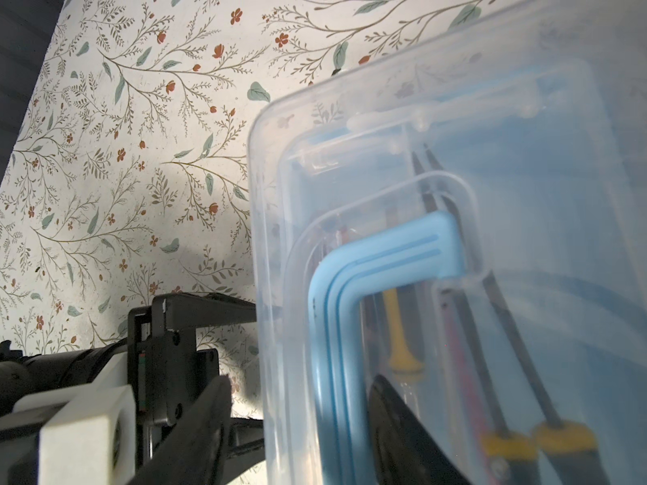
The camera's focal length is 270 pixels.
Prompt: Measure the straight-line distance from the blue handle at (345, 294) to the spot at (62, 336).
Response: I'd say 42.8 cm.

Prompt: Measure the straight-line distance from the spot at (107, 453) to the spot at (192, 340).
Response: I'd say 10.0 cm.

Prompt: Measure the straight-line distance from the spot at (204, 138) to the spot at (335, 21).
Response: I'd say 16.9 cm.

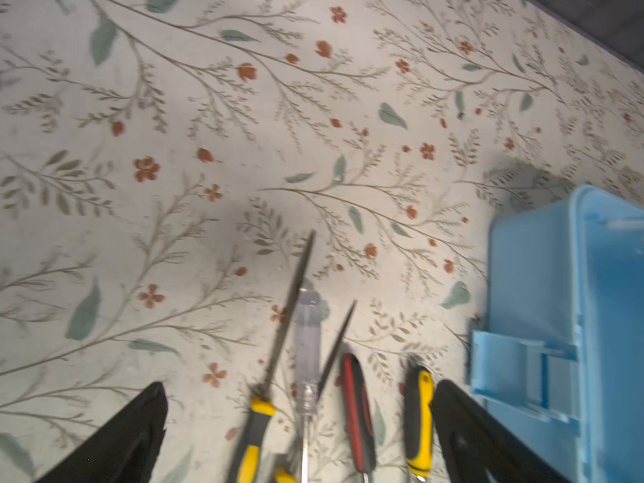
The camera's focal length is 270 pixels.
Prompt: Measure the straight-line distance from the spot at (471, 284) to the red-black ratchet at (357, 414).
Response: I'd say 15.1 cm.

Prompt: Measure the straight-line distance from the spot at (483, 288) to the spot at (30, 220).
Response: I'd say 34.3 cm.

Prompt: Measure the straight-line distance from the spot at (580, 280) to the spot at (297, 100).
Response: I'd say 23.5 cm.

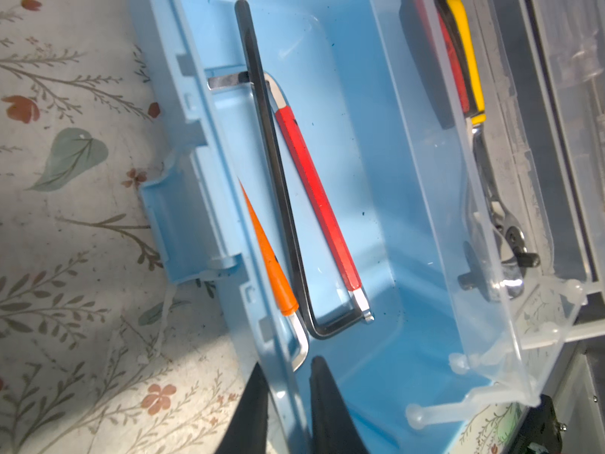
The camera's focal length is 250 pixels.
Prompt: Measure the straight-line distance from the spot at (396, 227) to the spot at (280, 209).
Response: I'd say 9.7 cm.

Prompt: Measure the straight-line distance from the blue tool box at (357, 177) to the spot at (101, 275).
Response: I'd say 17.5 cm.

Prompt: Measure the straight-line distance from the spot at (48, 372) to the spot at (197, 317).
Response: I'd say 6.2 cm.

